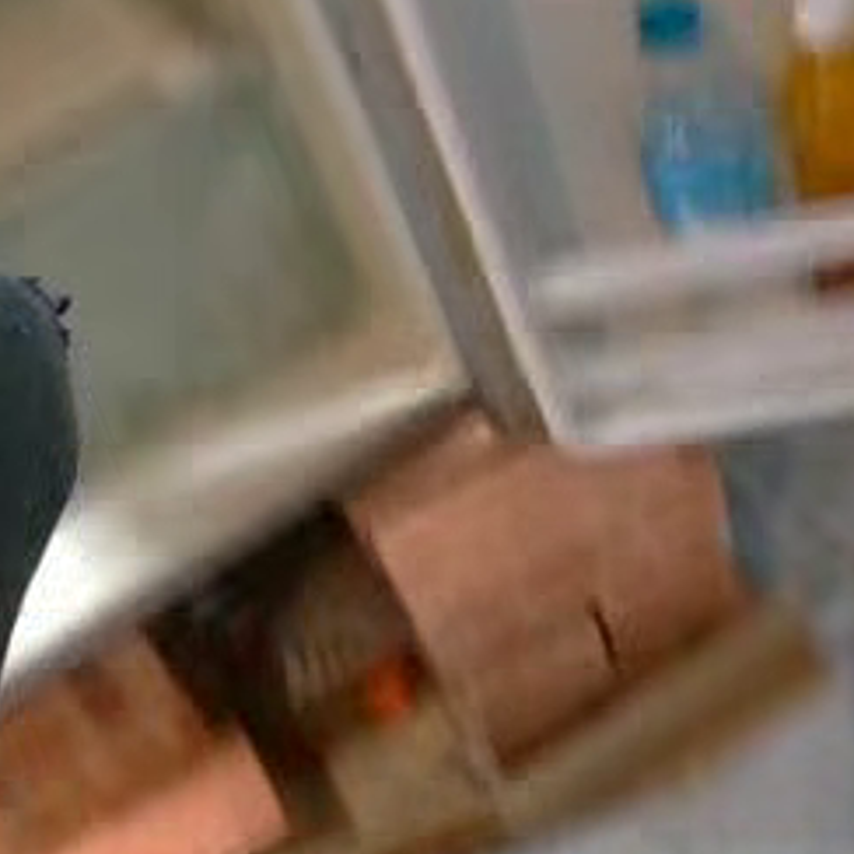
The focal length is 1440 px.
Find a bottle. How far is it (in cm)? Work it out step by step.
Location: (708, 138)
Edges: (640, 113), (758, 101)
Size in pixels = sqrt((758 - 640)**2 + (113 - 101)**2) = 119 px
Actual size ~ 5.4 cm
Distance from the camera = focal length * actual size / size in pixels = 1440 * 5.4 / 119 = 65.3 cm
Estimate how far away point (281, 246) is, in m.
0.89
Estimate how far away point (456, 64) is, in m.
0.62
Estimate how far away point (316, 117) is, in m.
0.79
